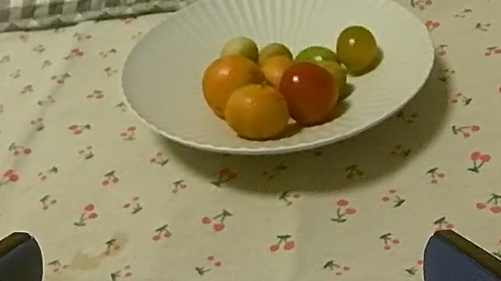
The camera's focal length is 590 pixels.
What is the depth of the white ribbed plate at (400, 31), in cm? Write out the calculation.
Physical span ≈ 20.9 cm
Edge pixels: (122, 91), (433, 47)
Span in the image = sqrt((433 - 122)^2 + (91 - 47)^2) = 314 px
Distance = focal length * physical span / span in the image = 590 * 20.9 / 314 = 39.3 cm
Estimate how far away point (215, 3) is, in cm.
48.0
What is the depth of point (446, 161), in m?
0.335
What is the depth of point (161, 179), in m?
0.365
